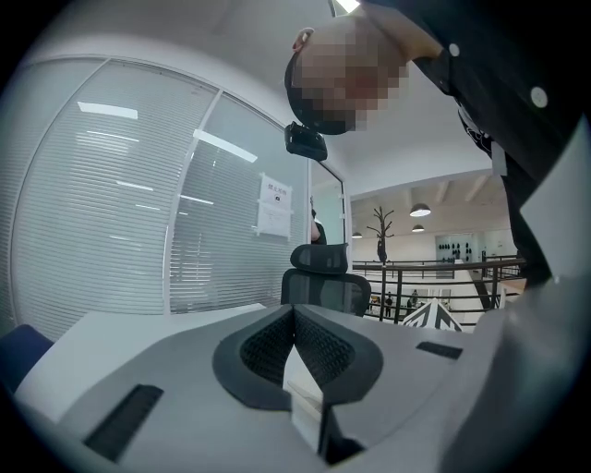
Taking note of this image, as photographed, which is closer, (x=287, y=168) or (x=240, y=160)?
(x=240, y=160)

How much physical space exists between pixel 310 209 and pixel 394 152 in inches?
67.99

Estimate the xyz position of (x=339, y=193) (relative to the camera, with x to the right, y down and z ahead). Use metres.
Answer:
(0.725, -0.663, 2.056)

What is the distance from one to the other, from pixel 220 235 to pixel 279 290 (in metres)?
0.59

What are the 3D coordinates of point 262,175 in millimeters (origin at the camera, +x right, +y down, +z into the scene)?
(-229, -463, 992)

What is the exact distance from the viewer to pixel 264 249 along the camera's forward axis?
961 mm

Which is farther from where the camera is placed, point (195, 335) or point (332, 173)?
point (332, 173)

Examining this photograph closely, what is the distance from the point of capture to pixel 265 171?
101.4 centimetres

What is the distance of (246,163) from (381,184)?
1.82 meters

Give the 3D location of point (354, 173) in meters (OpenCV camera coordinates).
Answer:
(1.035, -1.063, 2.122)

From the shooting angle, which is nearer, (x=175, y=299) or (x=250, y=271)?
(x=175, y=299)

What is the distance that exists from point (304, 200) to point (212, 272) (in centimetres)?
98.7

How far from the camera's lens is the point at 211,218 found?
730mm

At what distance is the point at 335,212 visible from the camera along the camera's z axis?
6.299 ft

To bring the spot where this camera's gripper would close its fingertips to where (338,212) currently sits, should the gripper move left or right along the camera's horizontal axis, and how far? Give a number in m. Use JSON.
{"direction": "right", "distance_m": 0.664}

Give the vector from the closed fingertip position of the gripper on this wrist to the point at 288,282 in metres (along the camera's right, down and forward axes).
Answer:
(-0.033, 0.216, 0.673)

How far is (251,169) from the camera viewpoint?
930 millimetres

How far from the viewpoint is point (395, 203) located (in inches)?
111.96

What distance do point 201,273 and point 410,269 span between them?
209.5cm

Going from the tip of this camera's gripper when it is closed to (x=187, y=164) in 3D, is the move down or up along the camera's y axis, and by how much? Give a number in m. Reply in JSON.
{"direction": "up", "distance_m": 0.459}

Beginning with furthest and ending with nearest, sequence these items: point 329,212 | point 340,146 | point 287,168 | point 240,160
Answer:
point 340,146
point 329,212
point 287,168
point 240,160

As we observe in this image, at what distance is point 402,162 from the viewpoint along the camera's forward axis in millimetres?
1549

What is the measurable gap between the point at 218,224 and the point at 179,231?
219 millimetres

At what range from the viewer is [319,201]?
164.4 centimetres

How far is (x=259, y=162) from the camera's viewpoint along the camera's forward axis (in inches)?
38.46

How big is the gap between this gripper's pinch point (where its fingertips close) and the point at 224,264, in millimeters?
777

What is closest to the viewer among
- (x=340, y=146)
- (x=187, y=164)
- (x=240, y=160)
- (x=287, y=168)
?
(x=187, y=164)
